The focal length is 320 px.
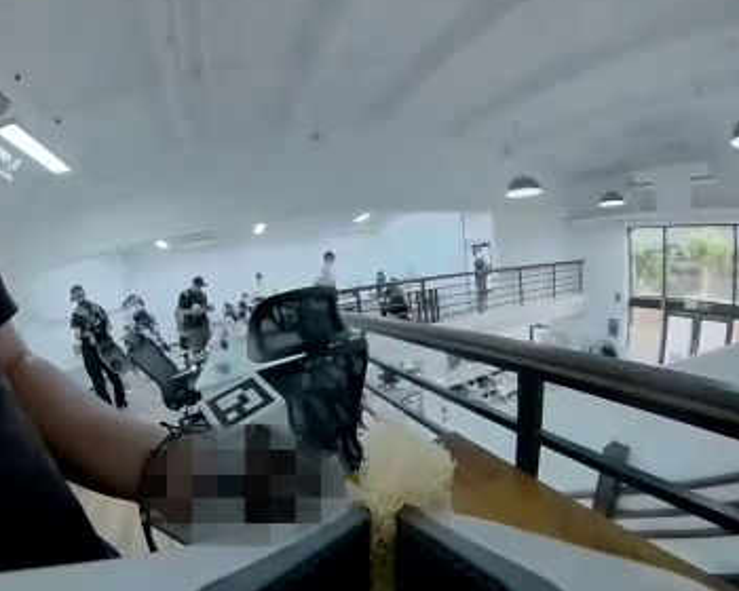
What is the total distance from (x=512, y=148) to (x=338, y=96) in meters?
3.251

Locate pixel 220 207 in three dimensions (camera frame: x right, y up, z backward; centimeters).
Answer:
(-214.1, 131.3, -441.7)

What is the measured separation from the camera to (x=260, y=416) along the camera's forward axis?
248 mm

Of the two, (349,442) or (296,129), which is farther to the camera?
(296,129)

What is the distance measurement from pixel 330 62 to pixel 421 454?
13.295 feet

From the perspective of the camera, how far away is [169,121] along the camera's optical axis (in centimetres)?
330.4

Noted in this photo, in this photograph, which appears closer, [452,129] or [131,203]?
[131,203]

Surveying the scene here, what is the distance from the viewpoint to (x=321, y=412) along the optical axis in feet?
3.307

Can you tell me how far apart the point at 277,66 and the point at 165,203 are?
2381mm

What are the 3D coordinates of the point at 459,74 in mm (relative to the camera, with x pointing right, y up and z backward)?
(1067, 2778, -3574)

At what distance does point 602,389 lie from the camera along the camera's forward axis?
1.668ft

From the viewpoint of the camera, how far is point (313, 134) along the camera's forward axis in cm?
439.5

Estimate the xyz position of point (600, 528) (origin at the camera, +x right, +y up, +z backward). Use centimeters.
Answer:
(43.3, -41.6, -40.2)

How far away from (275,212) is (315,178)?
77.5cm

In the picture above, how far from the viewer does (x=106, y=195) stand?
3648 millimetres

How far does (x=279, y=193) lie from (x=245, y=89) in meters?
1.581

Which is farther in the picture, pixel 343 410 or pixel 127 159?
pixel 127 159

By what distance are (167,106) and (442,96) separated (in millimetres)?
3354

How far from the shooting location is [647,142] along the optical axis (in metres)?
4.189

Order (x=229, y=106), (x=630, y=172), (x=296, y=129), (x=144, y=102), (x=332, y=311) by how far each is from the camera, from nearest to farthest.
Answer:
(x=332, y=311) → (x=144, y=102) → (x=229, y=106) → (x=296, y=129) → (x=630, y=172)

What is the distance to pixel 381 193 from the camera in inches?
200.63

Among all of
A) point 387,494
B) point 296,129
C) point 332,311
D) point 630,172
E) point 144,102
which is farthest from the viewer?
point 630,172

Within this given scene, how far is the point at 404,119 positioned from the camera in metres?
4.523
